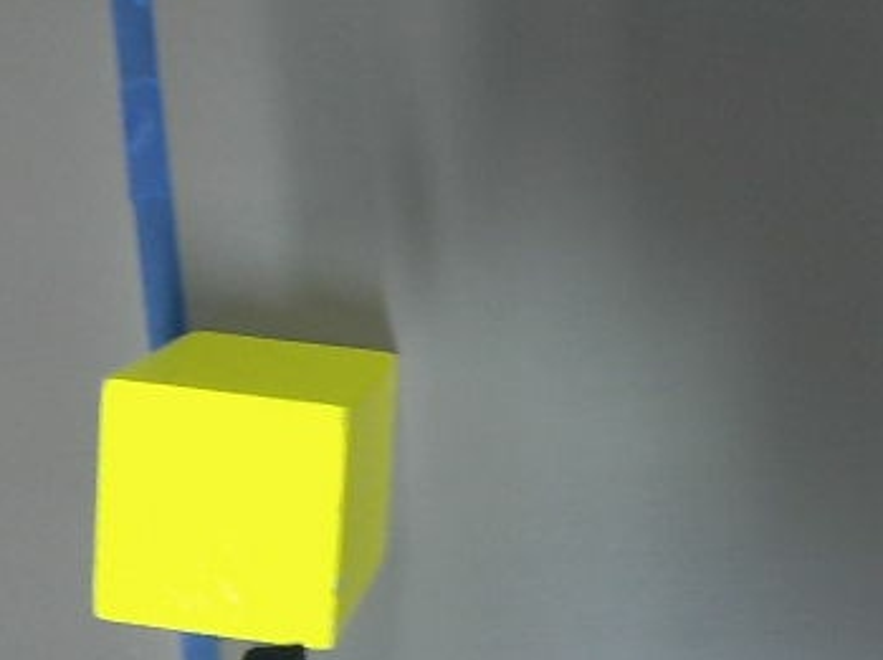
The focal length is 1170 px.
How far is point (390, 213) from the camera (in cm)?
22.6
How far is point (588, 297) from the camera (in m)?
0.226
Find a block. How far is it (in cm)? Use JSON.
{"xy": [244, 443], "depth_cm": 22.3}
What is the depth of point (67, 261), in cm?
22.9
